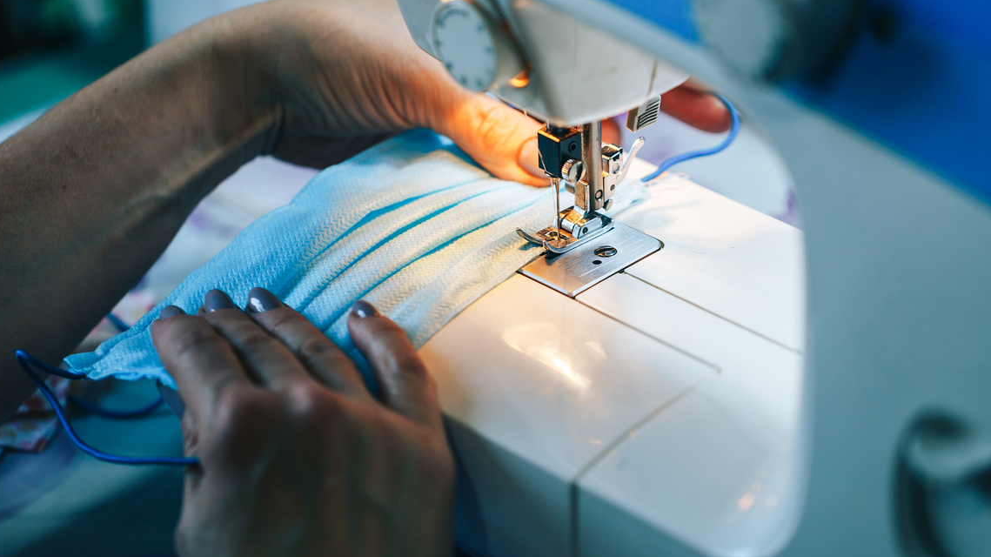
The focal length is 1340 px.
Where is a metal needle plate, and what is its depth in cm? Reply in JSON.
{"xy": [592, 259], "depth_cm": 39.9}
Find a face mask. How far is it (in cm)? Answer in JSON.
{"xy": [360, 251], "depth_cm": 39.0}
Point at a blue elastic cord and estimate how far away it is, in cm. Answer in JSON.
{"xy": [68, 426], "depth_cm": 37.5}
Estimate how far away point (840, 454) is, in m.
0.30
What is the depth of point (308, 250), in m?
0.39
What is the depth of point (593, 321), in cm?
37.7
